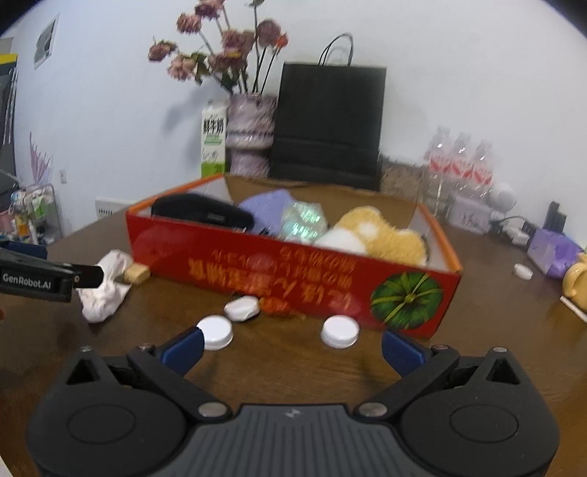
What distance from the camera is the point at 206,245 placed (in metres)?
0.24

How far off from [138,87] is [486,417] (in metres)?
1.21

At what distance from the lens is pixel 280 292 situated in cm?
24.0

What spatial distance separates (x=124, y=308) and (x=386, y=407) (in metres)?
0.26

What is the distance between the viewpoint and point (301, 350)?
0.690 ft

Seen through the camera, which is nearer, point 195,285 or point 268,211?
point 195,285

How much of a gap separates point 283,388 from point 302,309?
0.08 m

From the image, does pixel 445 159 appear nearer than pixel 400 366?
No

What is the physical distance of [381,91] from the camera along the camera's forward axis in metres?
0.49

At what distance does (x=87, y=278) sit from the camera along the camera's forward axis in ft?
0.56

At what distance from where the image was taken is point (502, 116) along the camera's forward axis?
486 mm

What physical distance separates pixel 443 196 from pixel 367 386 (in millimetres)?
532

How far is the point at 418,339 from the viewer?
0.741ft

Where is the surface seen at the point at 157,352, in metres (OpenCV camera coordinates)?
(-0.052, 0.033, 0.091)

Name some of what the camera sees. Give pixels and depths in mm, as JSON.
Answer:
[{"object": "tissue", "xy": [106, 290], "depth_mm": 222}]

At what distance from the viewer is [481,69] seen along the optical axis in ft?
1.47

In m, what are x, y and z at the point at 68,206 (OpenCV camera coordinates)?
(-1.358, -0.353, 1.197)

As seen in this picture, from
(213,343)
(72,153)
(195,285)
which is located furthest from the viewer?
(72,153)
